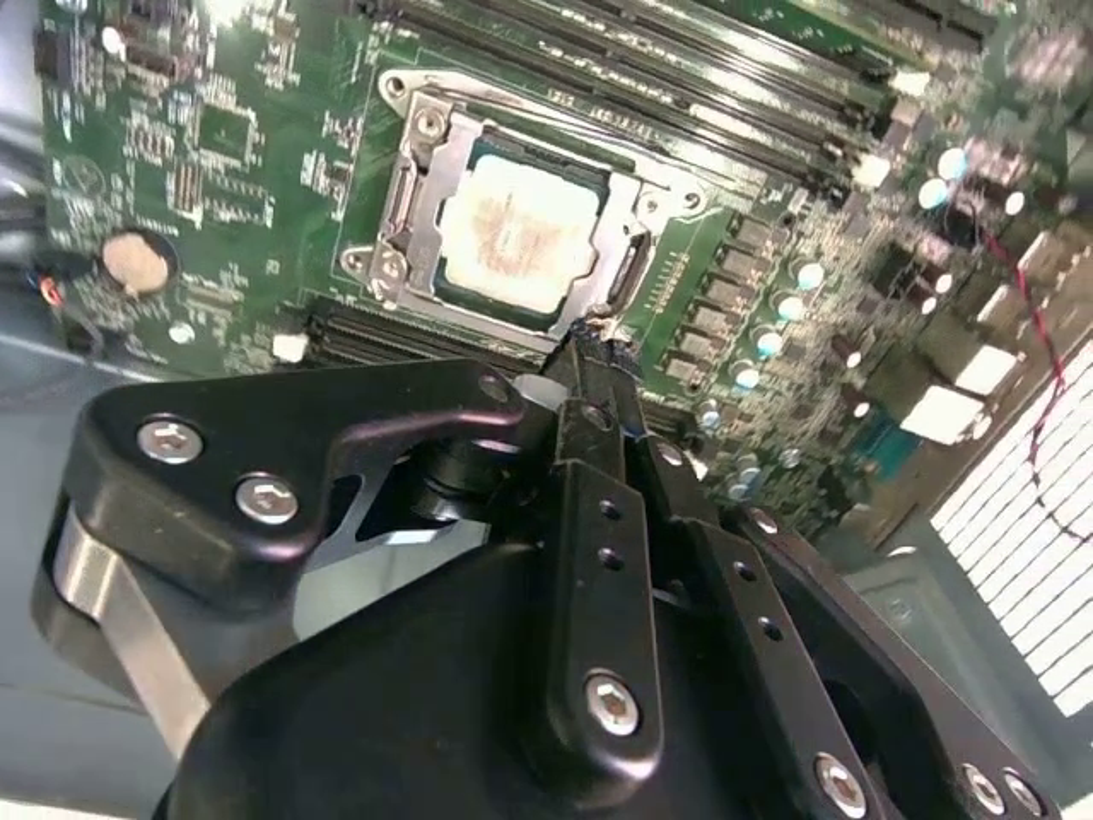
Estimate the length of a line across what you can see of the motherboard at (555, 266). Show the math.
Actual span ≈ 31.1 cm
Opposite edges: (89, 266), (1069, 266)
Span in pixels = 1069 - 89 = 980 px
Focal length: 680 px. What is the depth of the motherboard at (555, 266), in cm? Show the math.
Distance from the camera = focal length * actual span / span in pixels = 680 * 31.1 / 980 = 21.6 cm
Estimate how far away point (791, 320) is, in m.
0.232
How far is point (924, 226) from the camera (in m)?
0.214
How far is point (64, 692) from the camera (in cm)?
14.3
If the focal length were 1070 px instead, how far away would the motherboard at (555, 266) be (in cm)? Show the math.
Distance from the camera = focal length * actual span / span in pixels = 1070 * 31.1 / 980 = 34.0 cm
